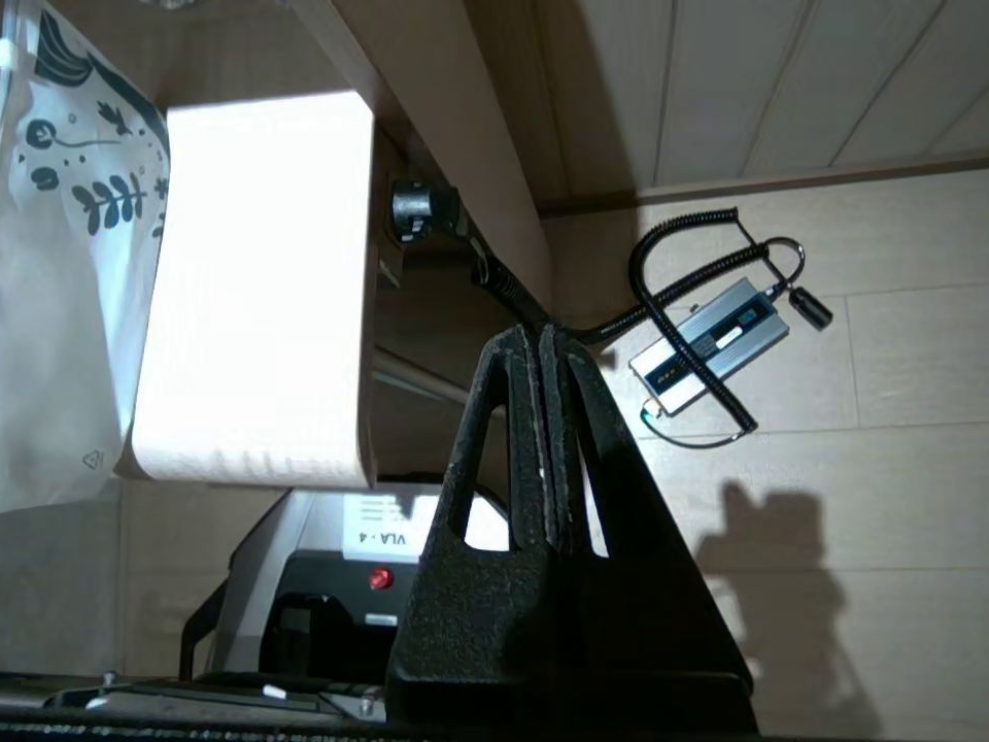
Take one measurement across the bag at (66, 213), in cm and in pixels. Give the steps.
True span ≈ 22.1 cm
Edge pixels: (19, 507), (93, 47)
Span in pixels = √((93 − 19)² + (507 − 47)²) = 466 px
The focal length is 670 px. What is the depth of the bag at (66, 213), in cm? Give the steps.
Distance from the camera = focal length × true span / span in pixels = 670 × 22.1 / 466 = 31.8 cm
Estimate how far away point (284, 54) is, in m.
0.364
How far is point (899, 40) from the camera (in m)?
0.674
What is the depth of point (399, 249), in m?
0.386
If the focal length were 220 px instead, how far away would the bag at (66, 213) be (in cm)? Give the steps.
Distance from the camera = focal length × true span / span in pixels = 220 × 22.1 / 466 = 10.4 cm
